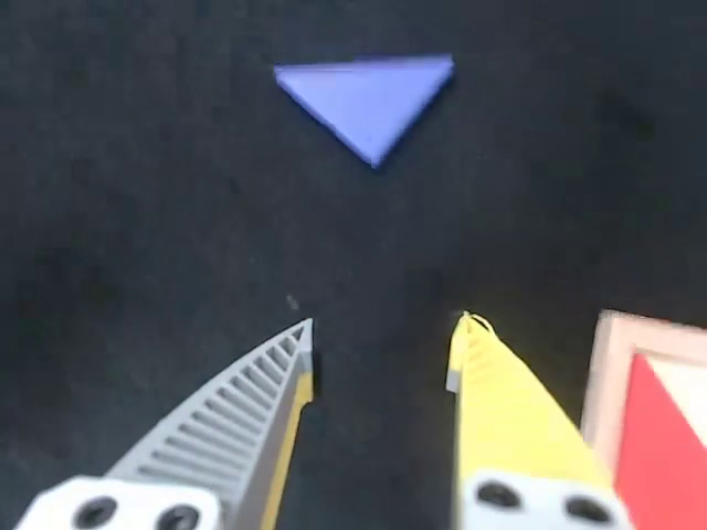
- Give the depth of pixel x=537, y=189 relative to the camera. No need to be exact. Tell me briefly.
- Measured from the camera, pixel x=537, y=189 is 7 inches away.
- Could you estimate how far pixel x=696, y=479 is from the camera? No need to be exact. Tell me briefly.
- Pixel x=696, y=479 appears at a camera distance of 7 inches.
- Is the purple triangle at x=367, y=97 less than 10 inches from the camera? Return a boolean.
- true
